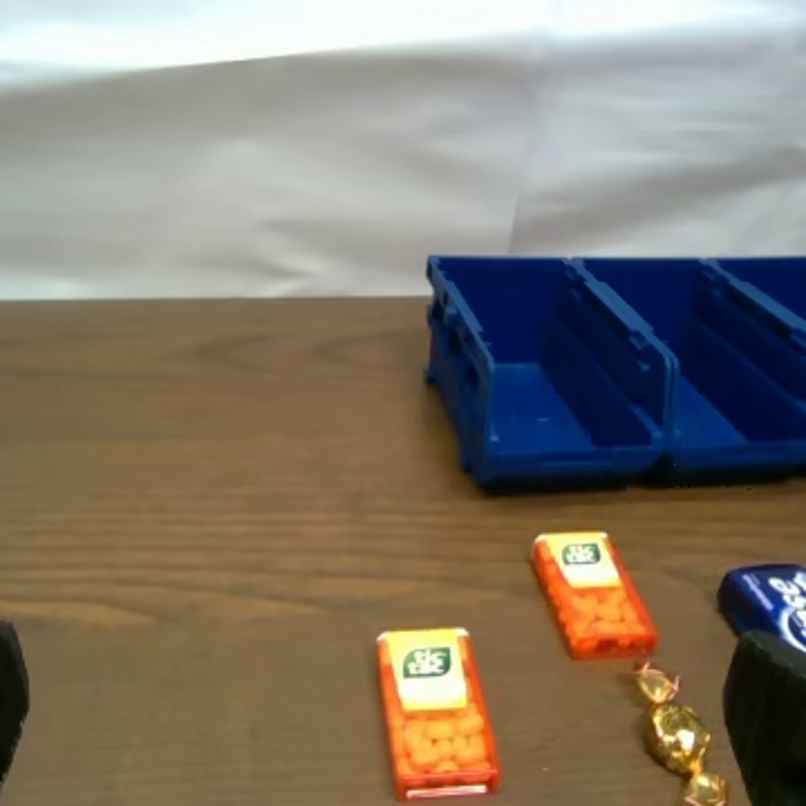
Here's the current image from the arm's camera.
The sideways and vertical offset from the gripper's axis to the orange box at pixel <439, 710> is 2.2 centimetres to the right and 14.9 centimetres down.
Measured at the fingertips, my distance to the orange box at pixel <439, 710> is 19.4 centimetres.
